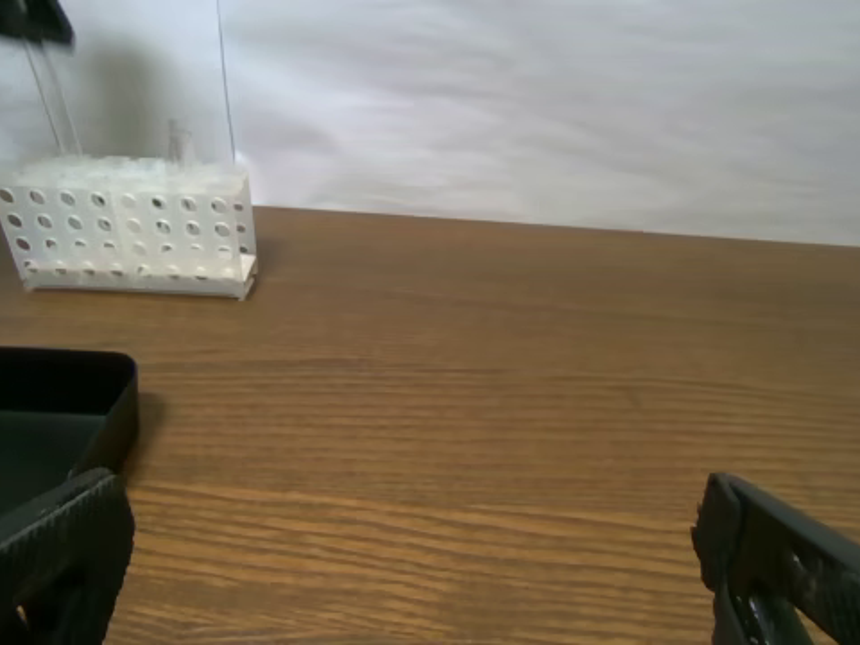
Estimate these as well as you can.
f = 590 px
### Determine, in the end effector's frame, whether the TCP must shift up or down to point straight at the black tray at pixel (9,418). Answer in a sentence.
Shift down.

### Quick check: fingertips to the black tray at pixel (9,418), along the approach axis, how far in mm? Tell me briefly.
Still 202 mm.

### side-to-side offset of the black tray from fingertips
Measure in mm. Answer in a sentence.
That's 243 mm to the left.

